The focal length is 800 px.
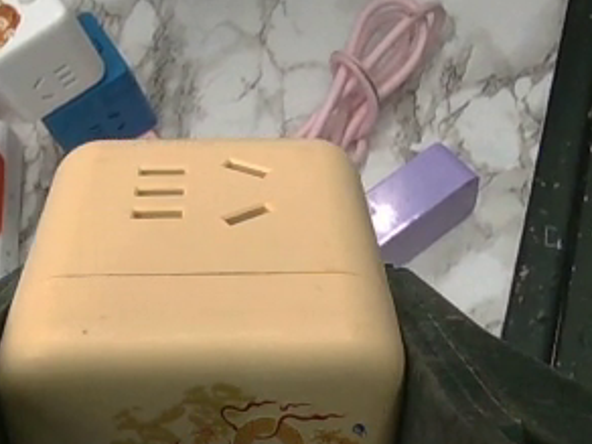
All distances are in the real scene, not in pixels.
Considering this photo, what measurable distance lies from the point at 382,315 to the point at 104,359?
37 millimetres

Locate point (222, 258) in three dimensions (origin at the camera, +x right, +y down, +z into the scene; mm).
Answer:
(-11, 5, 116)

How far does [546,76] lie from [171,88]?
25.0cm

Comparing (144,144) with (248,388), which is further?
(144,144)

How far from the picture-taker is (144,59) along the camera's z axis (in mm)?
562

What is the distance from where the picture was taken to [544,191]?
486mm

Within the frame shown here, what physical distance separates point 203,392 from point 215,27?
1.615ft

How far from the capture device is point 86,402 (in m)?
0.104

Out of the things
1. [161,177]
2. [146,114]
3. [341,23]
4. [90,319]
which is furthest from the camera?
[341,23]

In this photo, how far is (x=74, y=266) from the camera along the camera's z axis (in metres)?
0.113

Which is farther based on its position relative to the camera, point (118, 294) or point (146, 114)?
point (146, 114)

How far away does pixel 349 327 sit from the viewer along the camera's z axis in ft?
0.346

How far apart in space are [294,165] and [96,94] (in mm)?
336

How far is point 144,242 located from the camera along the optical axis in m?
0.119

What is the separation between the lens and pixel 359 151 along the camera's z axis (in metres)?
0.500

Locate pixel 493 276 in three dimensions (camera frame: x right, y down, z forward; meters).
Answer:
(0.113, 0.031, 0.464)

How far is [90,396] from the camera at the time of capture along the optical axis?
4.07 inches

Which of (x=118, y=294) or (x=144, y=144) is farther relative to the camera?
(x=144, y=144)

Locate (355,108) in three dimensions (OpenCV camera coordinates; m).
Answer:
(0.036, -0.070, 0.491)

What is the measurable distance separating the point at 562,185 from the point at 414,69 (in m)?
0.113

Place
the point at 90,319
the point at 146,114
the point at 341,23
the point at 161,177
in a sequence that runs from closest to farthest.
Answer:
the point at 90,319 < the point at 161,177 < the point at 146,114 < the point at 341,23

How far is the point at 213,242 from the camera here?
0.391ft
